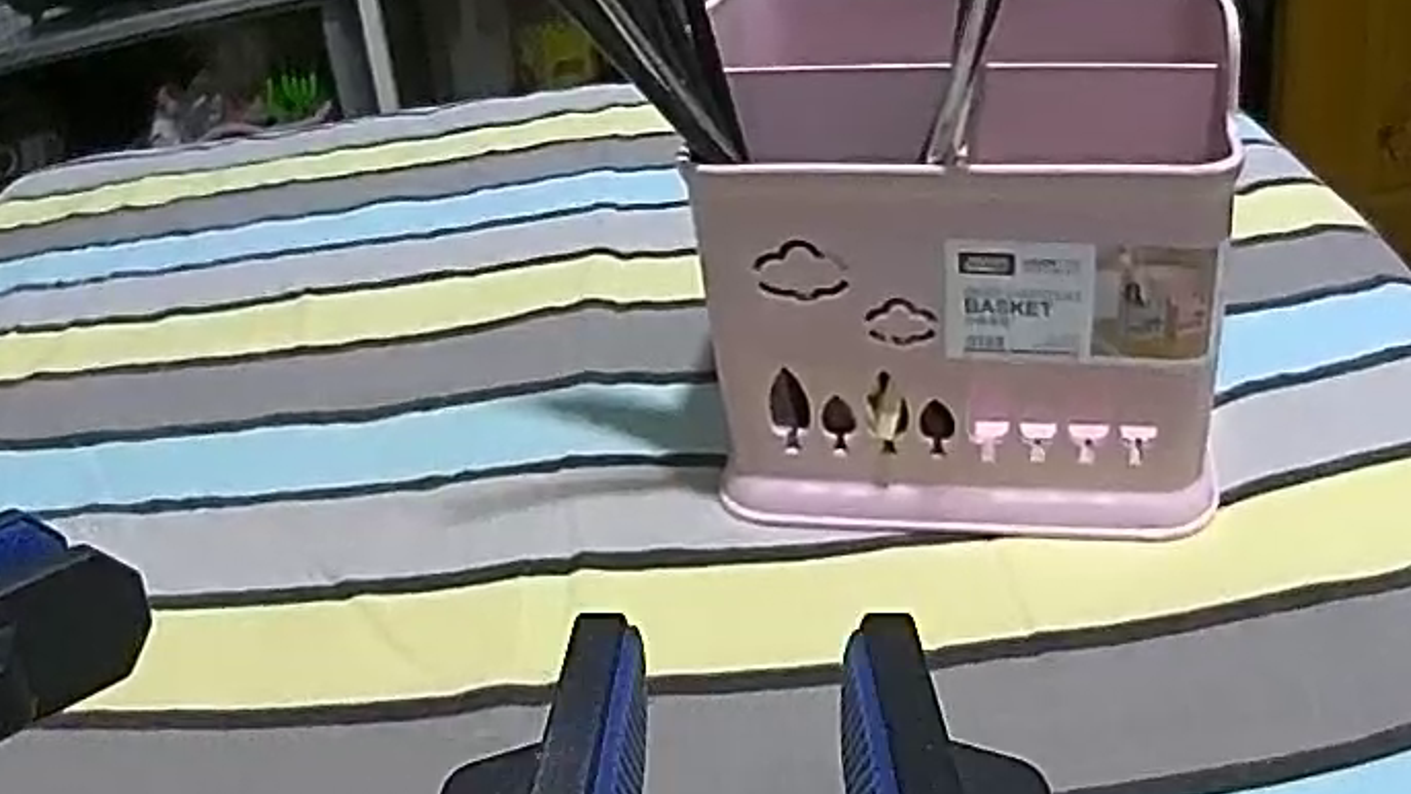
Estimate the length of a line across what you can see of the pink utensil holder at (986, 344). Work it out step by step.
Actual size ≈ 13.8 cm
Edges: (700, 249), (1226, 249)
Size in pixels = 1226 - 700 = 526 px
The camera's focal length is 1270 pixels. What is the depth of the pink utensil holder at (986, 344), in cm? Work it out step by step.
Distance = focal length × actual size / size in pixels = 1270 × 13.8 / 526 = 33.3 cm
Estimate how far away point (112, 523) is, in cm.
40.1
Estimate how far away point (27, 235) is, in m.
0.664
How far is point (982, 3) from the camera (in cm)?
32.6
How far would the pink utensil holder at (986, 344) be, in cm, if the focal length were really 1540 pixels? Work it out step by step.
Distance = focal length × actual size / size in pixels = 1540 × 13.8 / 526 = 40.4 cm
